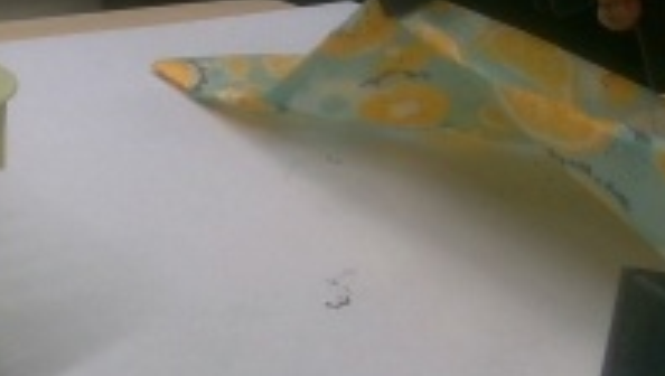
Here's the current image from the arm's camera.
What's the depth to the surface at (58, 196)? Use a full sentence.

In camera coordinates, the surface at (58, 196) has a depth of 297 millimetres.

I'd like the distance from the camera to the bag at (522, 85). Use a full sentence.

The distance from the camera to the bag at (522, 85) is 347 millimetres.

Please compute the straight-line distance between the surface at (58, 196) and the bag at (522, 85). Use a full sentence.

The actual distance between the surface at (58, 196) and the bag at (522, 85) is close to 209 millimetres.

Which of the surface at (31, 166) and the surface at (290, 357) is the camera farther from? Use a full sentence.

As for the surface at (31, 166) and the surface at (290, 357), the farther away is the surface at (31, 166).

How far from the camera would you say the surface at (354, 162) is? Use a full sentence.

From the viewpoint of this photo, the surface at (354, 162) is 395 millimetres away.

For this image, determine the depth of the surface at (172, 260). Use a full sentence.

In this image, the depth of the surface at (172, 260) is roughly 276 millimetres.

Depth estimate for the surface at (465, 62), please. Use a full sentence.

In camera coordinates, the surface at (465, 62) has a depth of 355 millimetres.

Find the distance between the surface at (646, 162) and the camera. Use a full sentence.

The surface at (646, 162) appears at a camera distance of 308 millimetres.

